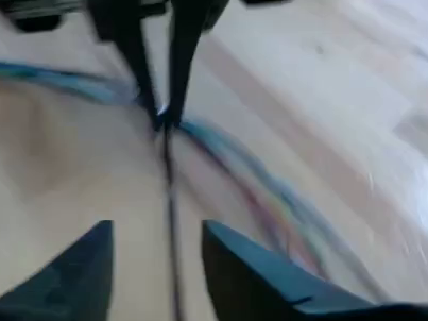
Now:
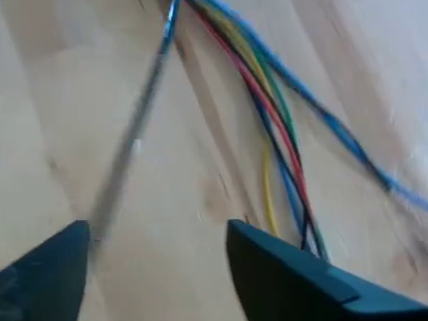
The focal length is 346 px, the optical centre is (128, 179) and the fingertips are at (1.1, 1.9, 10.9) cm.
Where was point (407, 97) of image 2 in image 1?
[376, 163]
